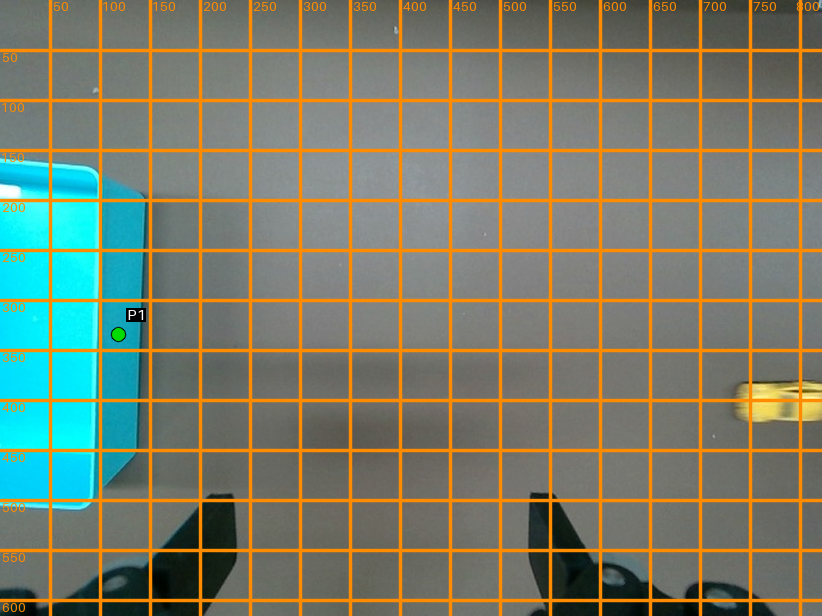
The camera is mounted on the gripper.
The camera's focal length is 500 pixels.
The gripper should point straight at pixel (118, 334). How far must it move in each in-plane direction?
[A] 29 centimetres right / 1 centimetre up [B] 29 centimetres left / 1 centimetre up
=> [B] 29 centimetres left / 1 centimetre up
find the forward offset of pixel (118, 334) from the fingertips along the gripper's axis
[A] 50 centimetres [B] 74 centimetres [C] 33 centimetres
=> [C] 33 centimetres
